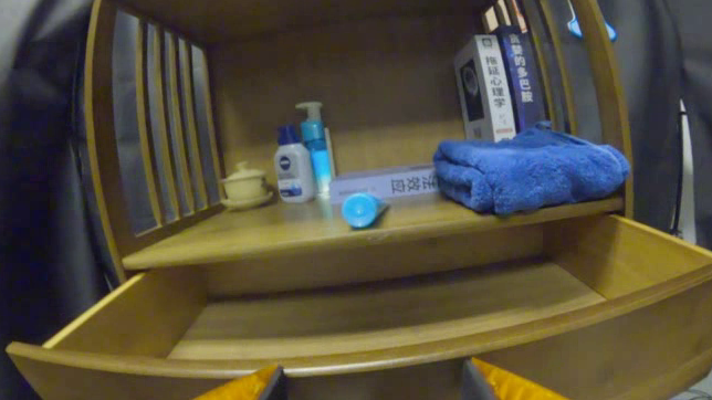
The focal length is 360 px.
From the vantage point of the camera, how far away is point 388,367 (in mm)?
135

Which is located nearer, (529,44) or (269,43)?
(529,44)

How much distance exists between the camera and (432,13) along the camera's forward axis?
600 mm

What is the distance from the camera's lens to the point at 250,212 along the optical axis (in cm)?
55.5

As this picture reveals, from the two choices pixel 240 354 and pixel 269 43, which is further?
pixel 269 43

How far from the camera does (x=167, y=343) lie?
337 mm

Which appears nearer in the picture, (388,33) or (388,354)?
(388,354)

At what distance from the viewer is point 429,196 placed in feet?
1.53

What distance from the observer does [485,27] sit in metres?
0.60

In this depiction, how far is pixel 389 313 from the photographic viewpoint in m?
0.38

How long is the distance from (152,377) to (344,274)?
34.1cm

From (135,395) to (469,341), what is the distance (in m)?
0.18

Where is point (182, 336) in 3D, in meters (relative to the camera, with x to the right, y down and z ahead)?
(-0.212, 0.182, 0.372)

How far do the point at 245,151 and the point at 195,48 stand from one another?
0.878 feet

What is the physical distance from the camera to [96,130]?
31.0cm

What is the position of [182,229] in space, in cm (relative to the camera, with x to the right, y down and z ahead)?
(-24.5, 4.2, 47.1)

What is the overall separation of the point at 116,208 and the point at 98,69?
18.7cm

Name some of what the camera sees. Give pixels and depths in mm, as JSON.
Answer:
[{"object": "towel", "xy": [530, 169], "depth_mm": 293}]
